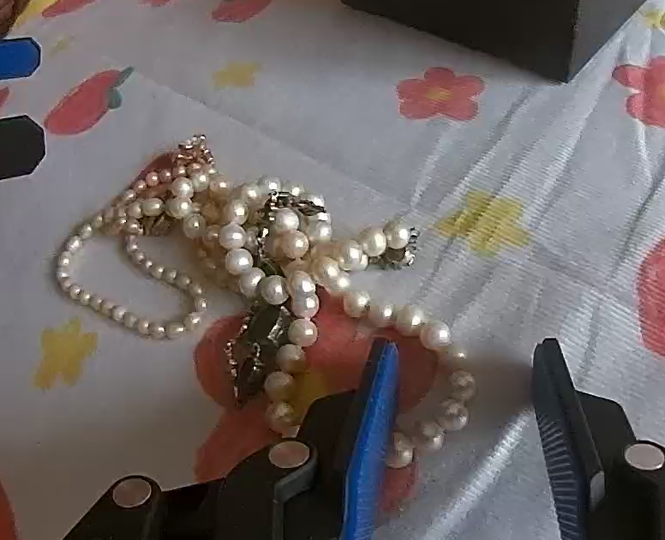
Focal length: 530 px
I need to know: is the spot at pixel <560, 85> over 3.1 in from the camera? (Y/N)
Y.
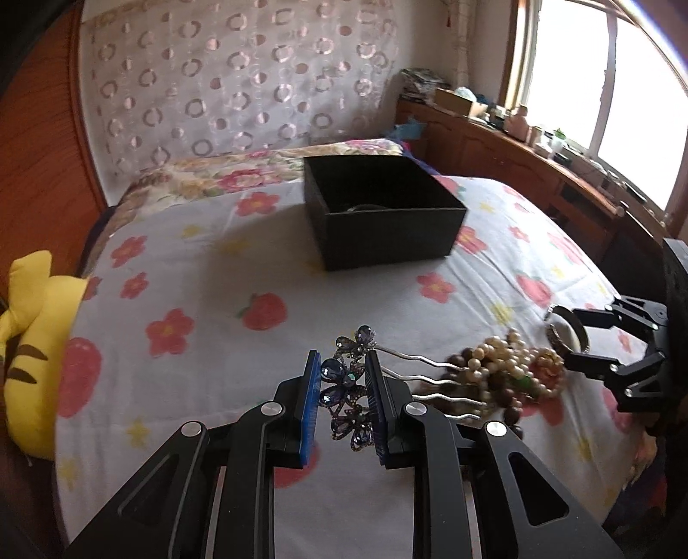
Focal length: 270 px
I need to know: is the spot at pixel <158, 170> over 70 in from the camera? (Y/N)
N.
